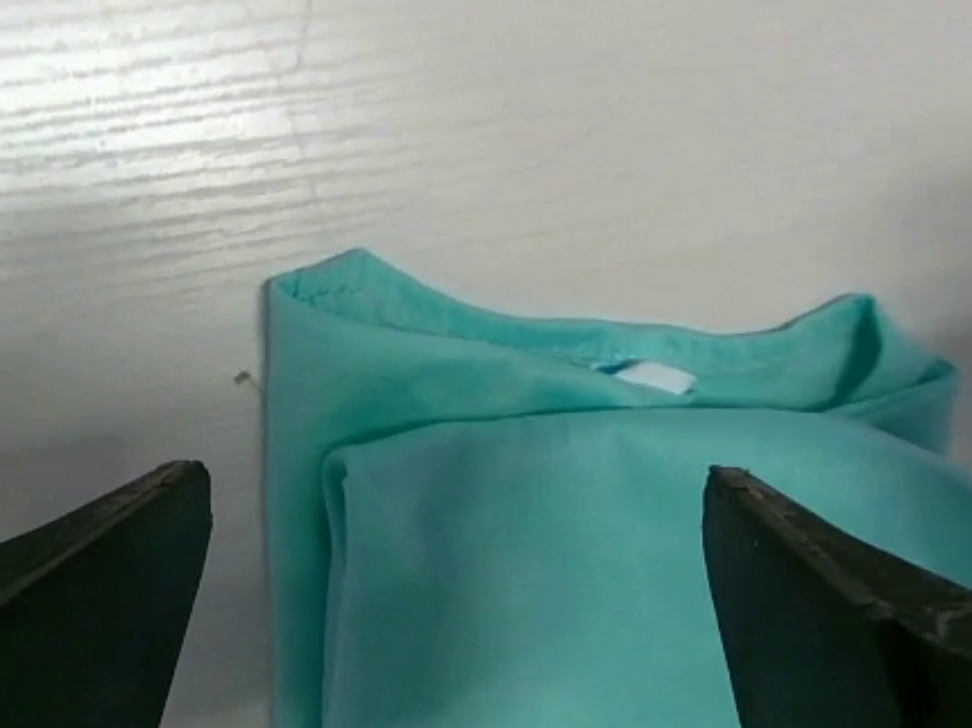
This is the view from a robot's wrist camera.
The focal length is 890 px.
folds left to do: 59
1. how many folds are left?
59 folds
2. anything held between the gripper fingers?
No, the fingers are apart and nothing looks gripped between them.
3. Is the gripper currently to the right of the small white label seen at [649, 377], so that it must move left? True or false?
false
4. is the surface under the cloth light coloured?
Yes, it's a pale whitish surface.
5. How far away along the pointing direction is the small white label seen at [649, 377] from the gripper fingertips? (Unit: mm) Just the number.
83
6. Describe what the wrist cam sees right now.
A teal piece of fabric, probably a garment, lies folded on a pale surface with faint wood-grain lines. A small white tag shows near its upper folded edge. Two dark gripper fingers come in from the lower left and lower right.
